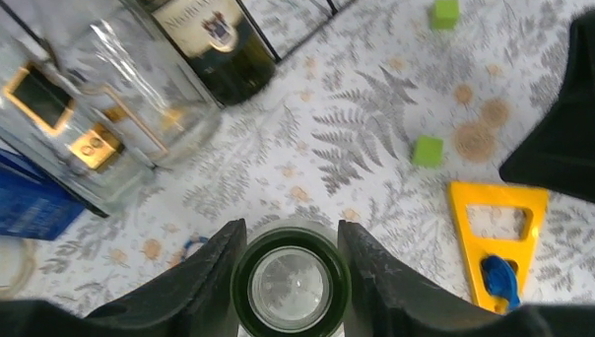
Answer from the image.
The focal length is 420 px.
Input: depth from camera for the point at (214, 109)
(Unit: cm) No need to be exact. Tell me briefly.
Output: Approximately 42 cm.
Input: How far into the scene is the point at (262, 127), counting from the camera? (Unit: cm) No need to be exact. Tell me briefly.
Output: Somewhere near 47 cm.
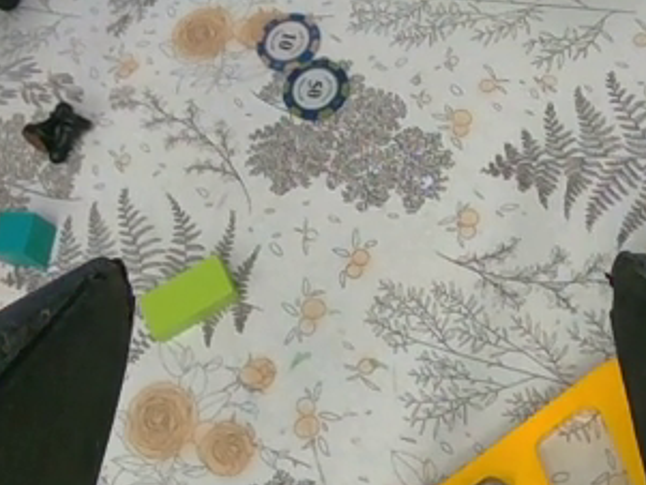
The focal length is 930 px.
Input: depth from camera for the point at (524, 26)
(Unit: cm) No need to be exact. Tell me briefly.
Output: Approximately 52 cm.
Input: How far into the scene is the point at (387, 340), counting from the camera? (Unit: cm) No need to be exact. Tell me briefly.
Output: Somewhere near 48 cm.
